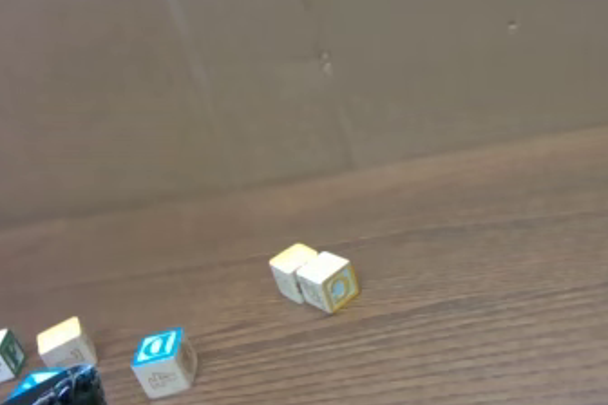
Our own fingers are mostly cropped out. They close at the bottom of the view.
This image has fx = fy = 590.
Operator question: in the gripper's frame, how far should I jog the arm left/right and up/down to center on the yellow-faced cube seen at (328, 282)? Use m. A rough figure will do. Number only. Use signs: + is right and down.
-0.04, 0.16

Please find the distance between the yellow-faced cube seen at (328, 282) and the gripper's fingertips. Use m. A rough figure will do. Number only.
0.32

